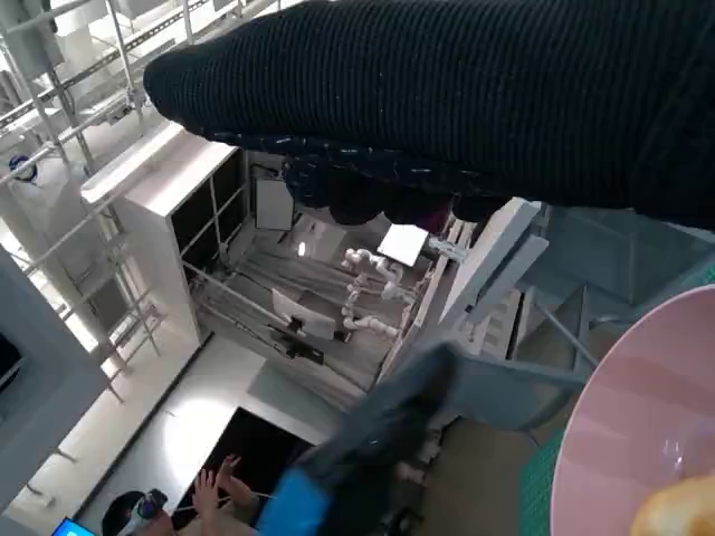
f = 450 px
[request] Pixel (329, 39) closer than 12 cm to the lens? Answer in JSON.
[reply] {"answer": true}
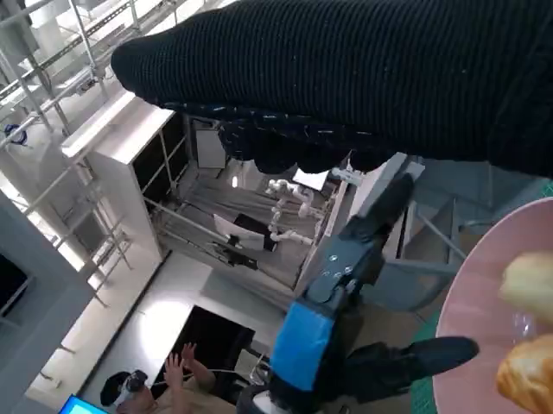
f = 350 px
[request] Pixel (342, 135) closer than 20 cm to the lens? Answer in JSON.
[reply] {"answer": true}
